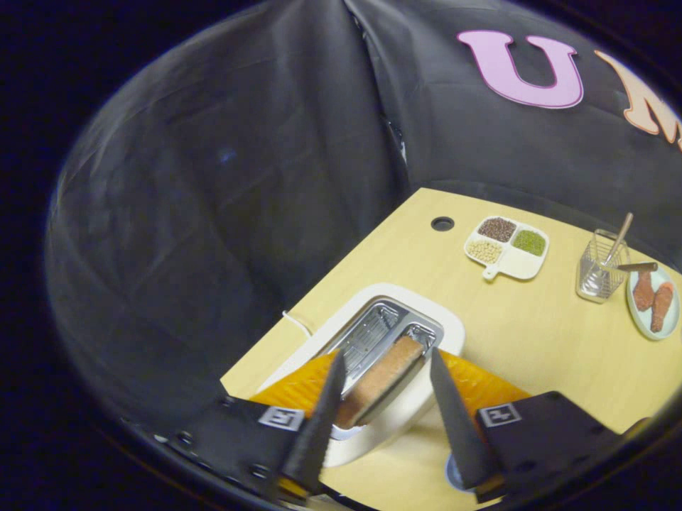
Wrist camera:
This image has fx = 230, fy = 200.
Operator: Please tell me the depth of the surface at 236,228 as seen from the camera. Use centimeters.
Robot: around 58.4 cm
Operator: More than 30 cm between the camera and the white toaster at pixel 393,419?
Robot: nope
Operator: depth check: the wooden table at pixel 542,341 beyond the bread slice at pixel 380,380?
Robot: yep
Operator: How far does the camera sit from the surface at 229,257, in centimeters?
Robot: around 58.1 cm
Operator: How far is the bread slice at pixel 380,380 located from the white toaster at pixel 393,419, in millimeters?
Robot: around 43 mm
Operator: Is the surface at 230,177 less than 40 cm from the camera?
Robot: nope
